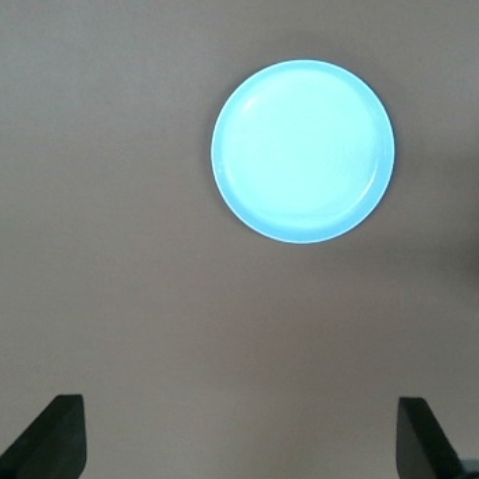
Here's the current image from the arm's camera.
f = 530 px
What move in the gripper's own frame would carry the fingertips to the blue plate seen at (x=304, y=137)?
Right by 1.6 in / up by 4.7 in / forward by 15.5 in.
